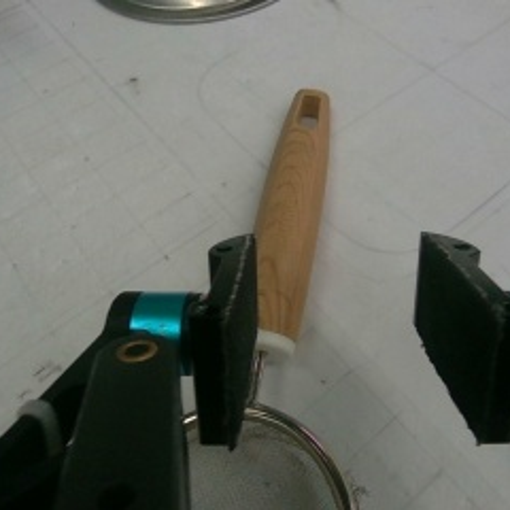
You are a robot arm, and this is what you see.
Depth estimate for the wooden handle, please. Answer in inches. Answer: 6.3
How wide is the wooden handle, for grasping purposes? Answer in inches. Answer: 0.8
